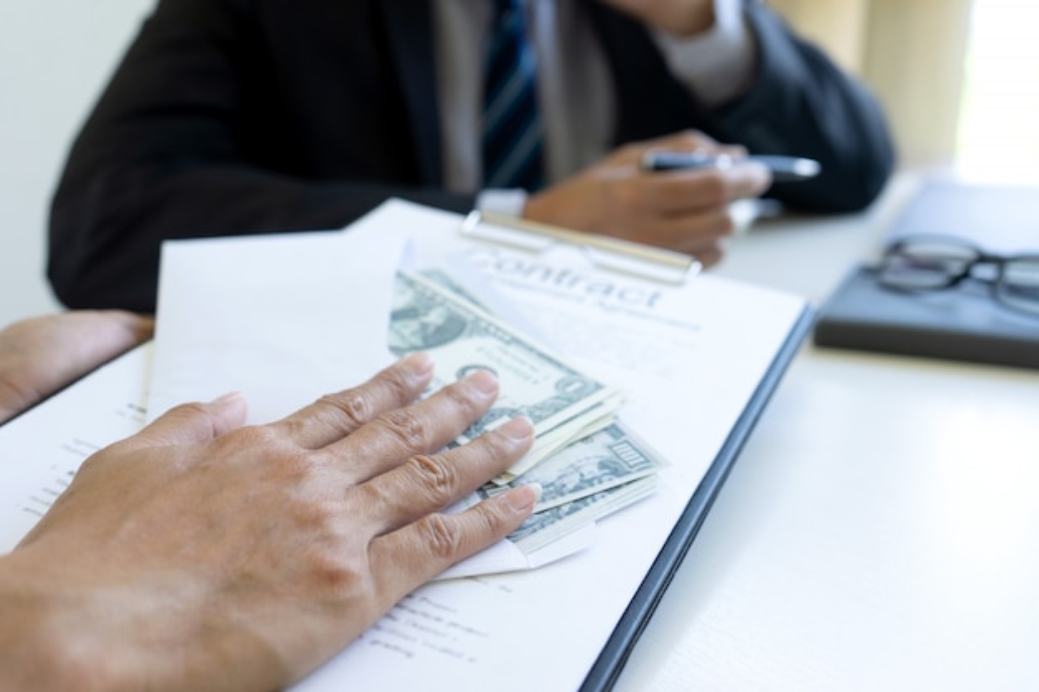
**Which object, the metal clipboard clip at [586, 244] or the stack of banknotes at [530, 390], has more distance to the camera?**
metal clipboard clip

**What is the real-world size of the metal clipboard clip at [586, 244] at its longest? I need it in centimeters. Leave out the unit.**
12.2

